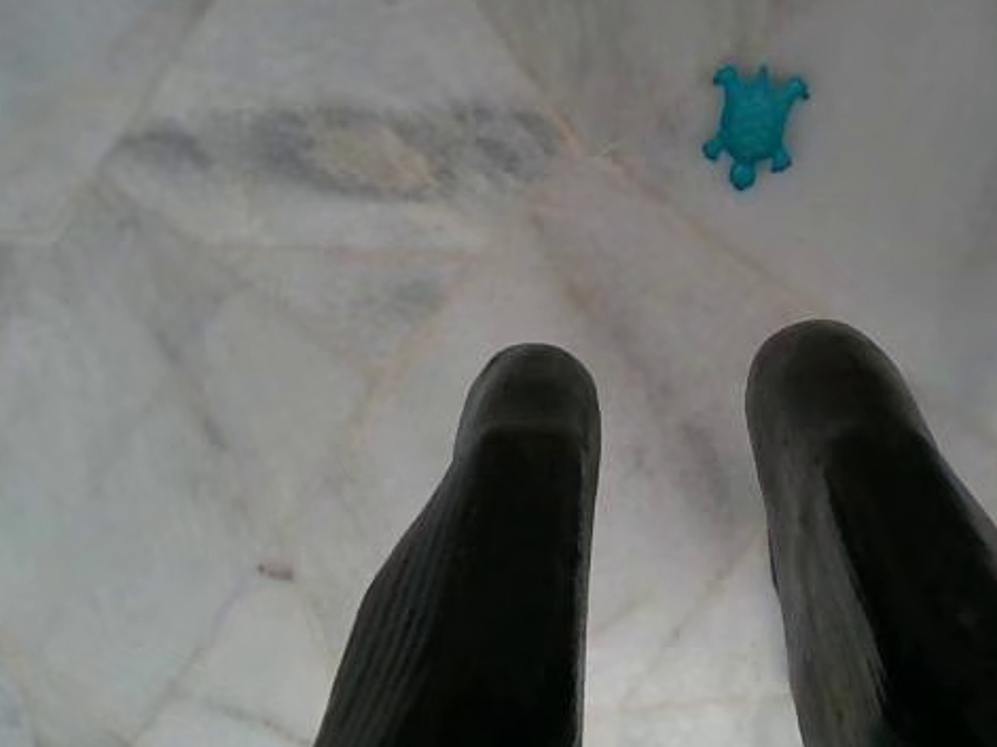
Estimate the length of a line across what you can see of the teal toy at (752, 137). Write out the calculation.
Real size: about 9.3 cm
Endpoints: (745, 188), (764, 67)
Apparent size = sqrt((764 - 745)^2 + (188 - 67)^2) = 122 px
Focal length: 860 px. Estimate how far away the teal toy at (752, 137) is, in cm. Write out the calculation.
Depth = focal length * real size / apparent size = 860 * 9.3 / 122 = 65.6 cm
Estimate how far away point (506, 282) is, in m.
0.693
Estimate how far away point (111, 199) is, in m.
0.752
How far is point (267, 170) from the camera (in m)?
0.727
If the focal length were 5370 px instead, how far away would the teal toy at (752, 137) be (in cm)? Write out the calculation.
Depth = focal length * real size / apparent size = 5370 * 9.3 / 122 = 409.4 cm
